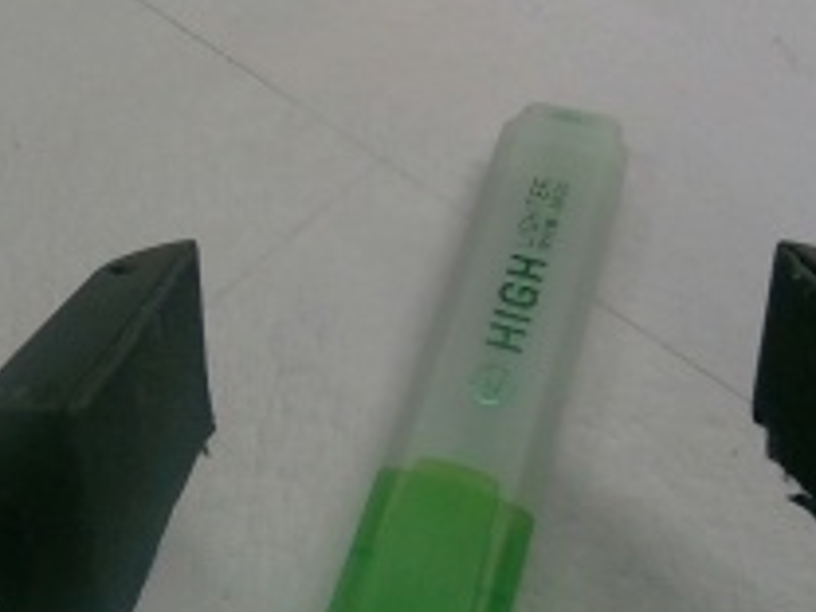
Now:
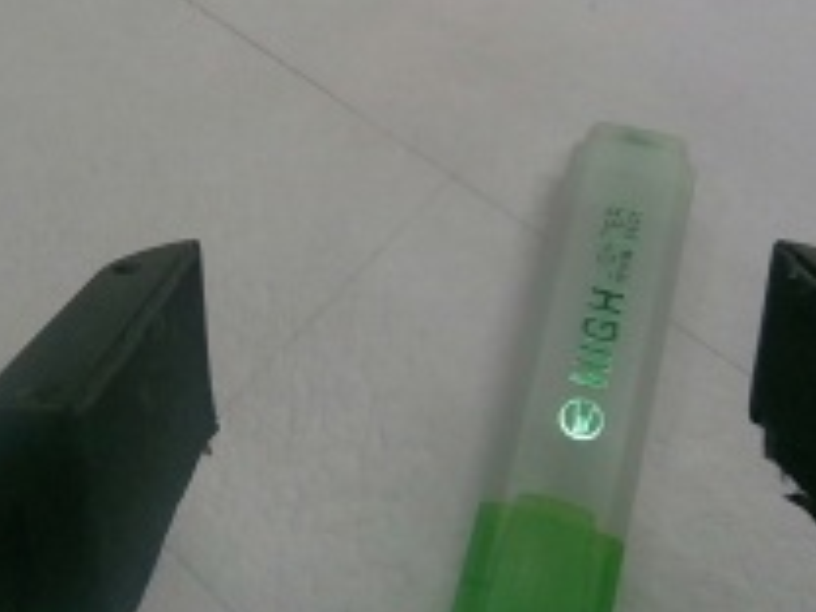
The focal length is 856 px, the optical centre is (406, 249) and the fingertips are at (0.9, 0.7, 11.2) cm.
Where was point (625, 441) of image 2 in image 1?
[539, 410]
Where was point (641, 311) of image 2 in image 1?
[564, 282]
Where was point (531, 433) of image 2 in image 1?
[437, 397]
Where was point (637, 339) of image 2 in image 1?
[557, 308]
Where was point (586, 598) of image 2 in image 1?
[484, 571]
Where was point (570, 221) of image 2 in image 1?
[495, 194]
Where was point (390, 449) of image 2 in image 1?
[292, 424]
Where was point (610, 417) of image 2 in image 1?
[522, 383]
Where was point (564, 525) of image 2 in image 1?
[465, 491]
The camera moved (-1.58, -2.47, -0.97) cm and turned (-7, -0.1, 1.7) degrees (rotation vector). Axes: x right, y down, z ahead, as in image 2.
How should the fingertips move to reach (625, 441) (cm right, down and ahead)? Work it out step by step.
Same point in image 1: (539, 410)
Lens distortion: small
Corrected for the turn = (539, 410) rotated by (7, 0.1, -1.7) degrees = (542, 300)
Parallax in y = 300 - 441 = -141 px
Pixels from centre = 300 - 249 = 51 px
Depth = (focal length * move down - pixels from centre * move ahead) / parallax = (856 * (-2.47) - 51 * (-0.97)) / (-141) = (-2114.32 - (-49.47)) / (-141) = -2064.85 / (-141) = 14.6 cm
Right of the camera = (x - centre x) * depth / focal length = (625 - 406) * 14.6 / 856 = 3.7 cm
Down from the camera = (y - centre y) * depth / focal length = (441 - 249) * 14.6 / 856 = 3.3 cm
Offset = (right, down, depth) - fingertips = (3.7, 3.3, 14.6) - (0.9, 0.7, 11.2) = (2.8, 2.6, 3.4) cm
Would the fingertips close on that exact spot? no
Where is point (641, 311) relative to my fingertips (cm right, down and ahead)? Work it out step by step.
Same point in image 1: (564, 282)
Lens distortion: small
Corrected for the turn = (564, 282) rotated by (7, 0.1, -1.7) degrees = (565, 172)
Parallax in y = 172 - 311 = -139 px
Pixels from centre = 172 - 249 = -77 px
Depth = (focal length * move down - pixels from centre * move ahead) / parallax = (856 * (-2.47) - (-77) * (-0.97)) / (-139) = (-2114.32 - 74.69) / (-139) = -2189.01 / (-139) = 15.7 cm
Right of the camera = (x - centre x) * depth / focal length = (641 - 406) * 15.7 / 856 = 4.3 cm
Down from the camera = (y - centre y) * depth / focal length = (311 - 249) * 15.7 / 856 = 1.1 cm
Offset = (right, down, depth) - fingertips = (4.3, 1.1, 15.7) - (0.9, 0.7, 11.2) = (3.4, 0.4, 4.5) cm
Would the fingertips close on that exact spot? no
